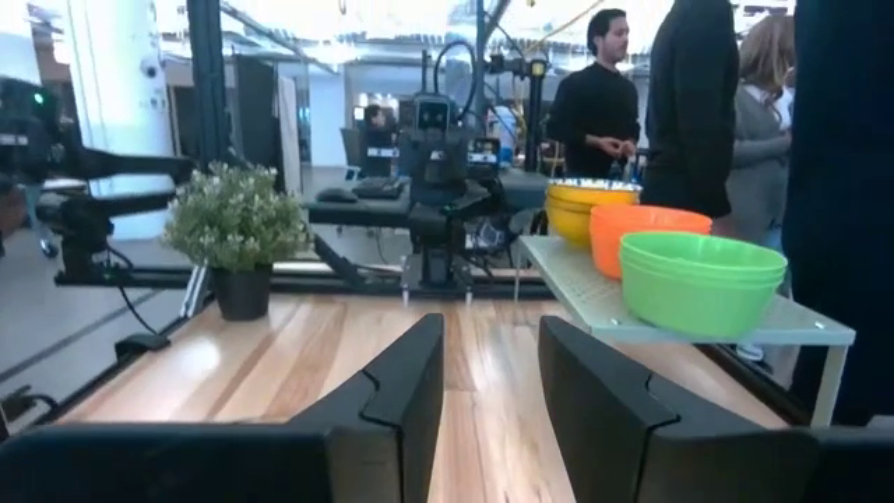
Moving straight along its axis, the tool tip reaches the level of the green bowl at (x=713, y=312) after 205 millimetres.
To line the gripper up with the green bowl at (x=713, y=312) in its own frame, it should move 186 millimetres to the right and 102 millimetres down.
